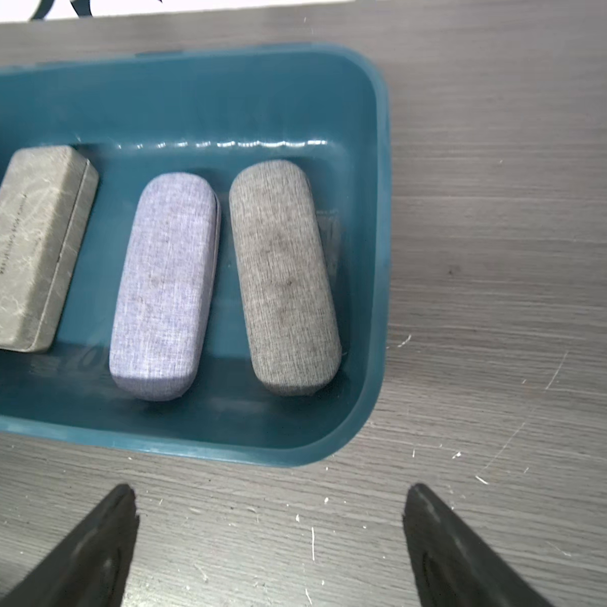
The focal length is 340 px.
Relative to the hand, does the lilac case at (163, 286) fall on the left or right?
Easy: left.
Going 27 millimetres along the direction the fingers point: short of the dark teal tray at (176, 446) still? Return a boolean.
True
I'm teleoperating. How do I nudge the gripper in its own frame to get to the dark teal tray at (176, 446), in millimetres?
Move the gripper 53 millimetres to the left, 45 millimetres down and 58 millimetres forward.
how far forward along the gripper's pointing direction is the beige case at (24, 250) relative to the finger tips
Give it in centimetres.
17.5 centimetres.
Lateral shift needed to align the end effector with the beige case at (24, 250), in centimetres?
Maybe 19.0 centimetres to the left.
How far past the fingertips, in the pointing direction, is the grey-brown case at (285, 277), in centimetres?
13.4 centimetres along the approach axis.
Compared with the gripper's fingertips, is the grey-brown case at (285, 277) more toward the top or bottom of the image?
The grey-brown case at (285, 277) is nearer the top of the image than the gripper's fingertips.
